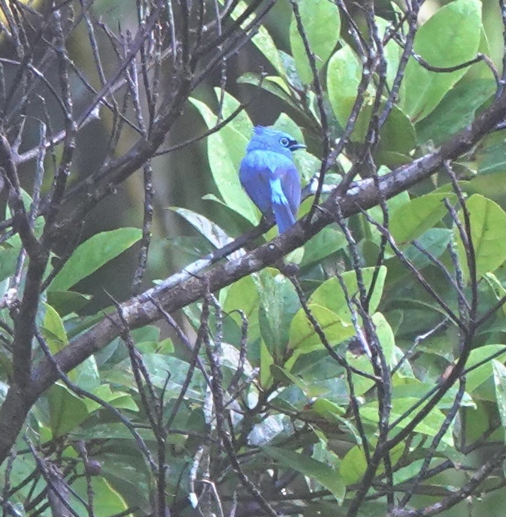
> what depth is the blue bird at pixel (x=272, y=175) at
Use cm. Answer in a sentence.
The blue bird at pixel (x=272, y=175) is at a depth of 110.1 cm.
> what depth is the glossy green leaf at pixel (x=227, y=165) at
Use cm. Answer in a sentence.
The glossy green leaf at pixel (x=227, y=165) is at a depth of 107.5 cm.
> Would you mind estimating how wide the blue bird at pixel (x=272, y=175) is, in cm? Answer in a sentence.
The true width of the blue bird at pixel (x=272, y=175) is 5.3 cm.
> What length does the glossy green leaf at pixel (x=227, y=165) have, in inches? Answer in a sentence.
In the real world, the longest dimension of the glossy green leaf at pixel (x=227, y=165) is about 4.8 in.
